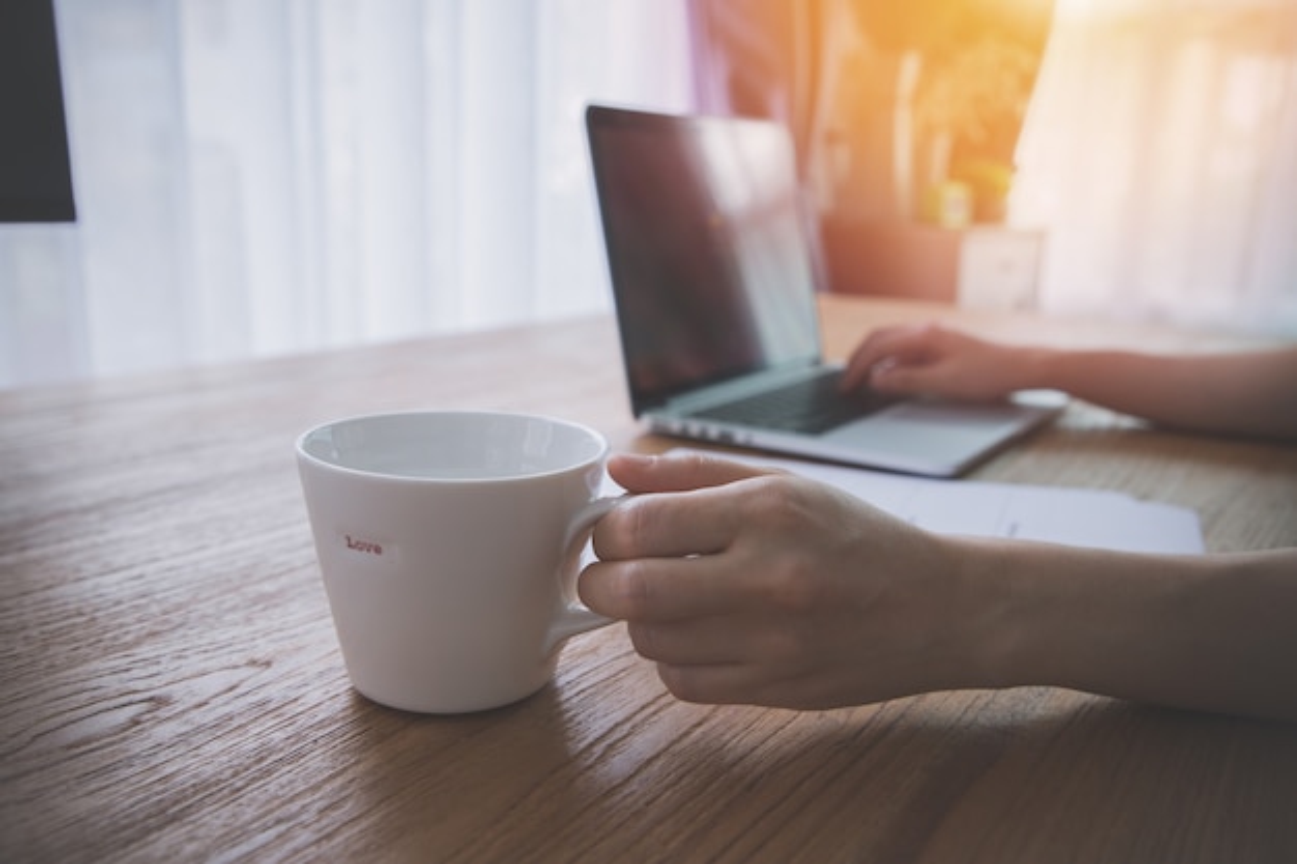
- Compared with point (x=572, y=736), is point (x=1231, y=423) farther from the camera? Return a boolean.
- True
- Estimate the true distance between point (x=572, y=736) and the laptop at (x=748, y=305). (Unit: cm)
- About 53.8 cm
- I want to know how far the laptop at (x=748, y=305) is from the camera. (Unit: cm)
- About 105.4 cm
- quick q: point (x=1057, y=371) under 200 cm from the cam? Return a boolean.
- True
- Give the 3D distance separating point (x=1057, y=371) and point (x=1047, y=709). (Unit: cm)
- About 46.7 cm
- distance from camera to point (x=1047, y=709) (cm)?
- About 59.8 cm
